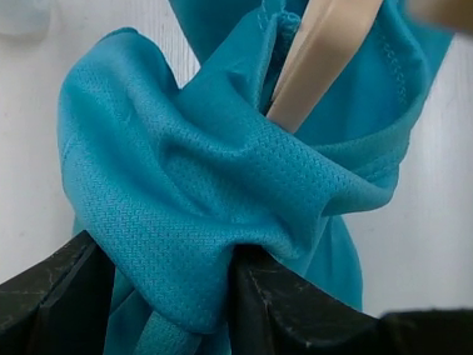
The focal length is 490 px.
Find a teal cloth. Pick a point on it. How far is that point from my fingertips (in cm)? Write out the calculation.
Where the fingertips would meet: at (165, 232), depth: about 14.9 cm
Teal cloth: at (179, 175), depth: about 11.9 cm
Forward = object depth - fingertip depth = 11.9 - 14.9 = -3.0 cm
Right of the fingertips: about 0.5 cm
Down from the fingertips: about -1.7 cm
Total distance = sqrt(forward^2 + right^2 + down^2) = sqrt((-3.0)^2 + 0.5^2 + (-1.7)^2) = 3.5 cm
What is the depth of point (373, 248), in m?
0.33
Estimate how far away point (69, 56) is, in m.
0.38
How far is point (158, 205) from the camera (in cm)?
11.3
